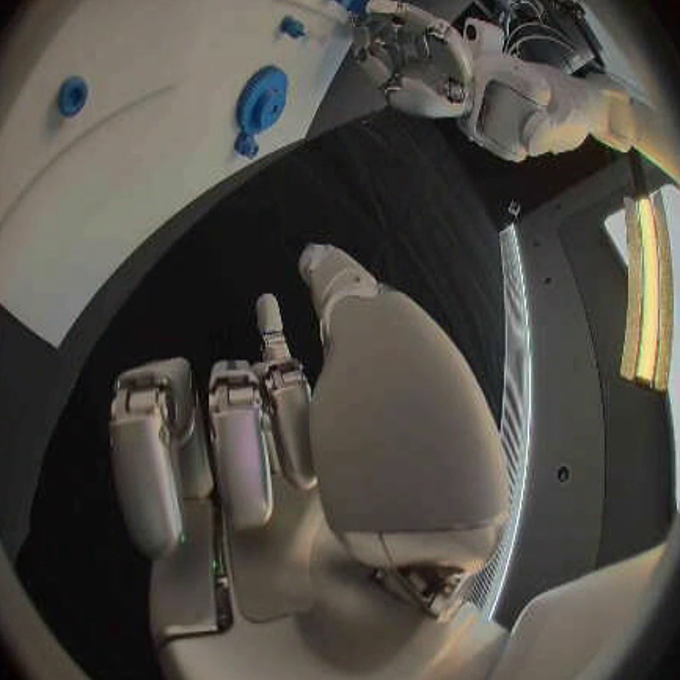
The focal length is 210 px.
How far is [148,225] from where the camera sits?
13.2cm

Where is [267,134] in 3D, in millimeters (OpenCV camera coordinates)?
(-88, -206, 207)

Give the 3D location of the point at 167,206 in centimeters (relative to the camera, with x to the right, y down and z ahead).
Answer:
(-15.9, -10.0, 14.2)

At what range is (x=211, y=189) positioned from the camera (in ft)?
0.623

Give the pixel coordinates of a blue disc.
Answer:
(259, 96)

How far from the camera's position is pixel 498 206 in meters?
2.101

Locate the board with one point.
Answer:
(132, 153)

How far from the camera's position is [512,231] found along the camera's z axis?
6.997ft

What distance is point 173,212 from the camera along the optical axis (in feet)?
0.512

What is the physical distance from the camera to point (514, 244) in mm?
2053

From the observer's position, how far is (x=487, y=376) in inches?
54.52

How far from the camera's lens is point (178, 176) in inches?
5.18

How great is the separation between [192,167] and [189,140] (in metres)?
0.028
